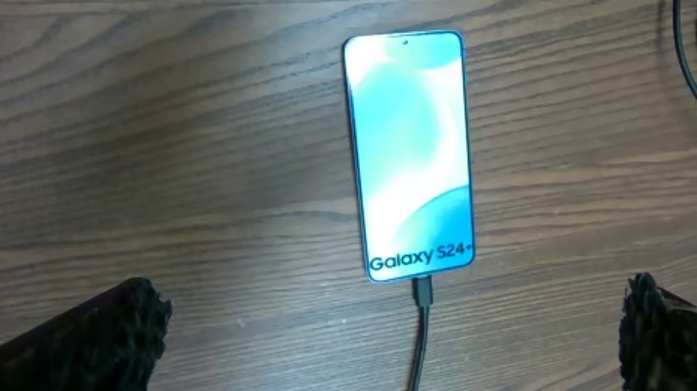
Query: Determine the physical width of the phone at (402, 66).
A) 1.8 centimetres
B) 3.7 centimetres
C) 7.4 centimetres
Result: C
